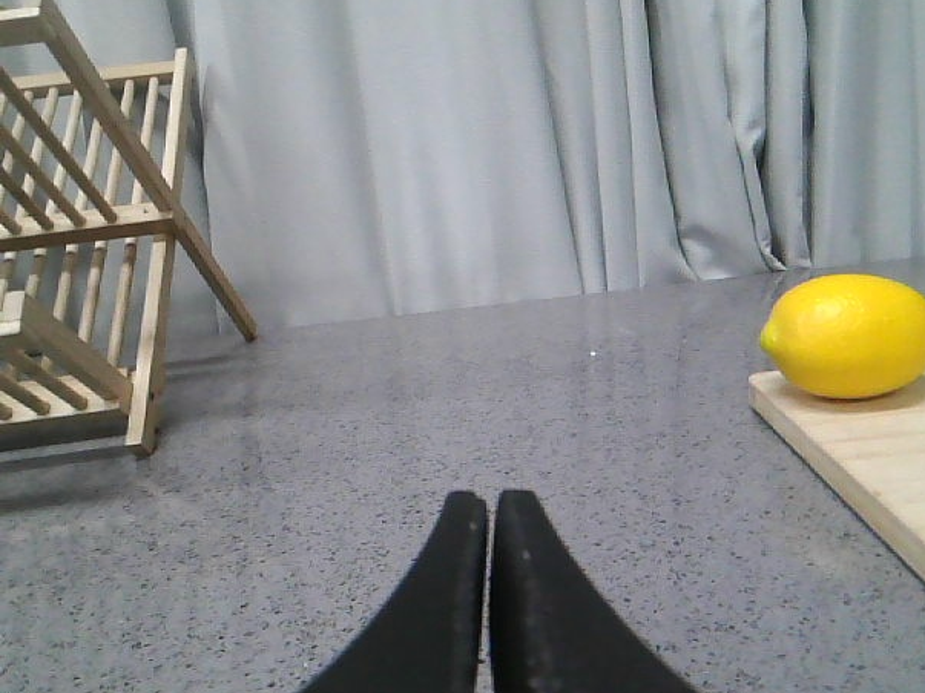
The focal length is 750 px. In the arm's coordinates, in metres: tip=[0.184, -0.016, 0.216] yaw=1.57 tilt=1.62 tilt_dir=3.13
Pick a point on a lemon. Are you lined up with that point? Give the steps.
Lemon: pixel (847, 336)
Going straight down, the gripper lands: below the picture
Offset right in the picture ≈ 0.169 m
Offset up in the picture ≈ 0.246 m
Picture right, in the arm's axes = (cos(yaw), sin(yaw)) = (cos(1.57), sin(1.57)) = (0.001, 1.000)
Picture up, in the arm's axes = (-sin(yaw), cos(yaw)) = (-1.000, 0.001)
Move = offset right × picture right + offset up × picture up = 0.169 × (0.001, 1.000) + 0.246 × (-1.000, 0.001) = (-0.246, 0.169) m
New position = tip + move = (0.184, -0.016) + (-0.246, 0.169) = (-0.062, 0.153) m
Length of the move = √((-0.246)² + 0.169²) = 0.298 m
Lined up (within 0.02 m)? 0.298 ≥ 0.02, so no
